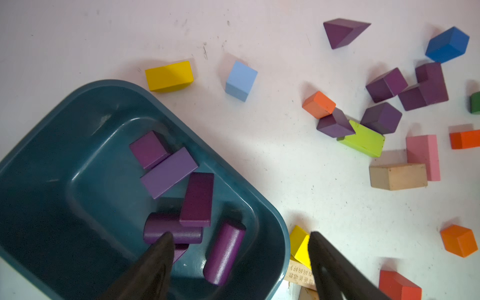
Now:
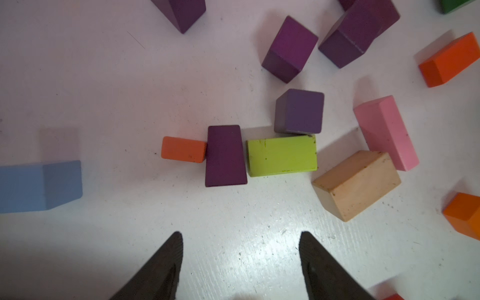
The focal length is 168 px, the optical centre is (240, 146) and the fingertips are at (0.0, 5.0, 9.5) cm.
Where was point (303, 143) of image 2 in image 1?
[377, 137]
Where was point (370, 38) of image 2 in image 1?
[432, 100]
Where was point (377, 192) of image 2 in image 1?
[413, 183]
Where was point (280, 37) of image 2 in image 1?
[390, 75]
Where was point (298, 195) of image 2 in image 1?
[359, 169]
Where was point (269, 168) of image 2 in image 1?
[354, 140]
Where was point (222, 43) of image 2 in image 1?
[349, 64]
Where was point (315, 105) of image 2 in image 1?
[396, 118]
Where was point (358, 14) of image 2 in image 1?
[430, 85]
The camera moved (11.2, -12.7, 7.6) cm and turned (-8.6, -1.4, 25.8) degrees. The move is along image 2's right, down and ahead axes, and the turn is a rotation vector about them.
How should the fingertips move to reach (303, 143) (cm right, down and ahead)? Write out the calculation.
Match in image 1: (377, 137)
Lens distortion: small
Corrected for the turn = (377, 137) rotated by (8.6, 1.4, -25.8) degrees = (366, 47)
Disparity in y = 47 − 143 = -96 px
Pixels from centre = 47 − 146 = -99 px
Depth = (focal length × move down − pixels from centre × move ahead) ÷ disparity = (168 × (-12.7) − (-99) × 7.6) ÷ (-96) = (-2133.6 − (-752.4)) ÷ (-96) = -1381.2 ÷ (-96) = 14.4 cm
Right of the camera = (x − centre x) × depth ÷ focal length = (303 − 240) × 14.4 ÷ 168 = 5.4 cm
Down from the camera = (y − centre y) × depth ÷ focal length = (143 − 146) × 14.4 ÷ 168 = -0.3 cm
Offset = (right, down, depth) − fingertips = (5.4, -0.3, 14.4) − (0.0, 5.0, 9.5) = (5.4, -5.3, 4.9) cm
Between the fingers? no
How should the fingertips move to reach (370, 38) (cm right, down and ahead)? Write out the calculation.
Match in image 1: (432, 100)
Lens distortion: small
Corrected for the turn = (432, 100) rotated by (8.6, 1.4, -25.8) degrees = (411, -22)
Disparity in y = -22 − 38 = -60 px
Pixels from centre = -22 − 146 = -168 px
Depth = (focal length × move down − pixels from centre × move ahead) ÷ disparity = (168 × (-12.7) − (-168) × 7.6) ÷ (-60) = (-2133.6 − (-1276.8)) ÷ (-60) = -856.8 ÷ (-60) = 14.3 cm
Right of the camera ≈ 11.1 cm
Down from the camera ≈ -8.7 cm
Offset = (right, down, depth) − fingertips = (11.1, -8.7, 14.3) − (0.0, 5.0, 9.5) = (11.1, -13.7, 4.8) cm
Between the fingers? no
